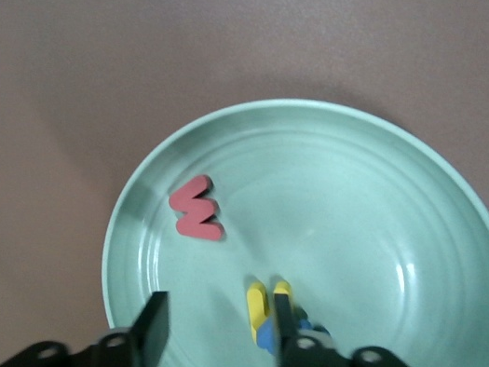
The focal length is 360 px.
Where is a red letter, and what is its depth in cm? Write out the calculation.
Location: (196, 209)
Edges: (187, 182), (202, 239)
Size in the image = √((202 − 187)² + (239 − 182)²) = 59 px
Actual size ≈ 3.3 cm
Depth = focal length × actual size ÷ size in the image = 360 × 3.3 ÷ 59 = 20.1 cm
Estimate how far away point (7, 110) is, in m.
0.231
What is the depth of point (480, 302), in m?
0.162
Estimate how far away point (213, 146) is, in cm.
18.6
